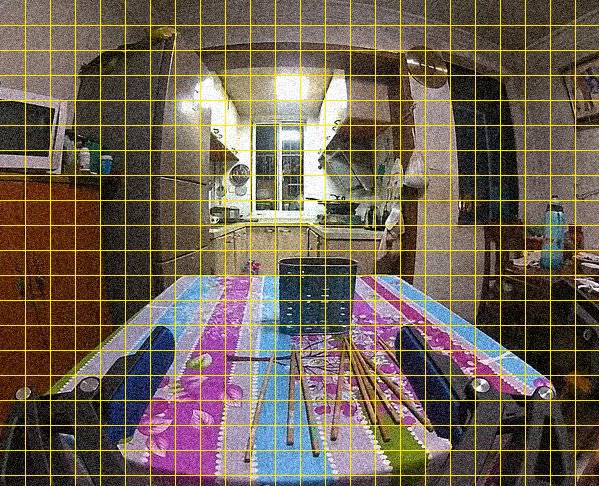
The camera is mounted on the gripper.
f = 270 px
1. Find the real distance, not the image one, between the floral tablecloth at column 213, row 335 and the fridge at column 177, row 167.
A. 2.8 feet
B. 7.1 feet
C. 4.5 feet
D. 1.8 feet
A.
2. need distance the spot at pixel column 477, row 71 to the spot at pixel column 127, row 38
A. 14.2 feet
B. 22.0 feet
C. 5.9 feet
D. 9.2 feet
D.
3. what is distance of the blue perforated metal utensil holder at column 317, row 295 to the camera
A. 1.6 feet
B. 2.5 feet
A.
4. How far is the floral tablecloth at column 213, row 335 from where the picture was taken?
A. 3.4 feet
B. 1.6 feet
B.
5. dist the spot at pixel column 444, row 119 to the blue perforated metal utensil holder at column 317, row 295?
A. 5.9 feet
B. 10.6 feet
A.
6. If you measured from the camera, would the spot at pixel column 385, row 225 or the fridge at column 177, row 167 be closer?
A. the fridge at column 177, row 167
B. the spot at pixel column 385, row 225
A.
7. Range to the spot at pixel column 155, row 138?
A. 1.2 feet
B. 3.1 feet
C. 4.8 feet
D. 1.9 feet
B.
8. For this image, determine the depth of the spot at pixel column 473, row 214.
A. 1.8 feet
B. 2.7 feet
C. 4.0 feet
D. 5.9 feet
D.
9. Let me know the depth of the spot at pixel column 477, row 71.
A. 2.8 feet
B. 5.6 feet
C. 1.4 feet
B.
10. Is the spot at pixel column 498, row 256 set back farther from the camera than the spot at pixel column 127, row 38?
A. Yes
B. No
A.
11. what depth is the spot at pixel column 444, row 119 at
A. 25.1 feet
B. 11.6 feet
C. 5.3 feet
C.
